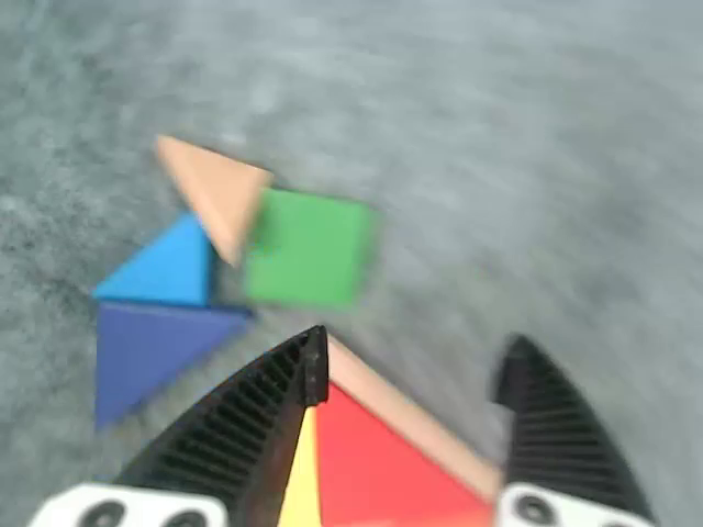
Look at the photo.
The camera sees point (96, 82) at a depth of one hundred forty-six millimetres.
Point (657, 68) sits one hundred sixty-two millimetres from the camera.
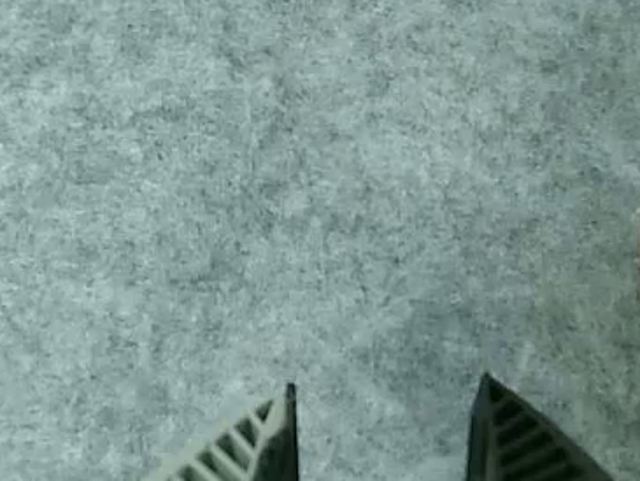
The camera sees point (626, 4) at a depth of two hundred seven millimetres.
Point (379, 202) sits one hundred ninety-six millimetres from the camera.
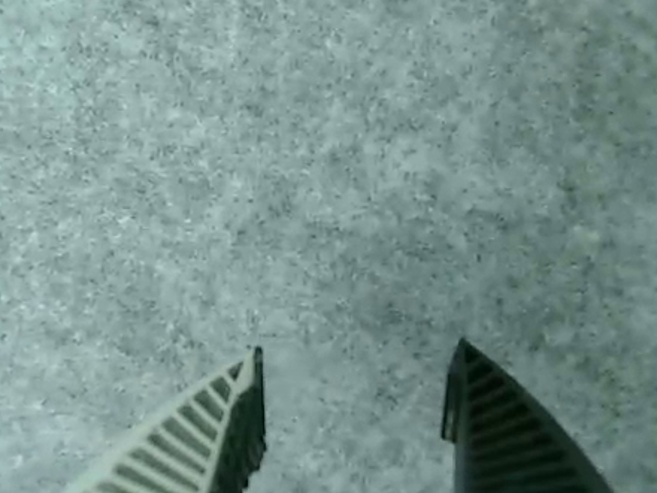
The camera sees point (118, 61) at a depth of one hundred seventy-three millimetres.
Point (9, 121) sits one hundred seventy-two millimetres from the camera.
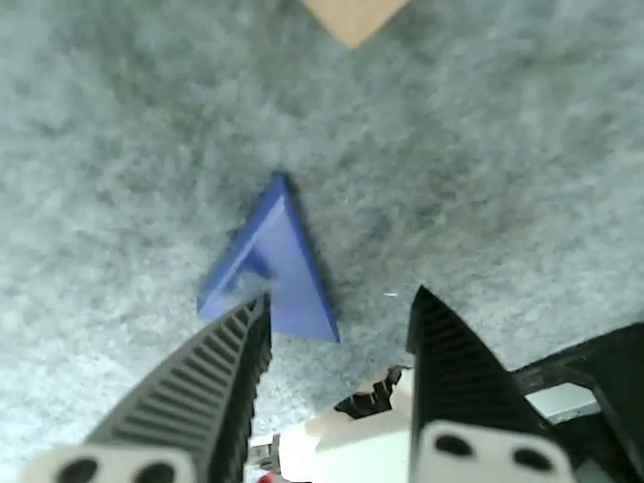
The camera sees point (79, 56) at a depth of seventy-seven millimetres.
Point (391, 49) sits eighty-four millimetres from the camera.
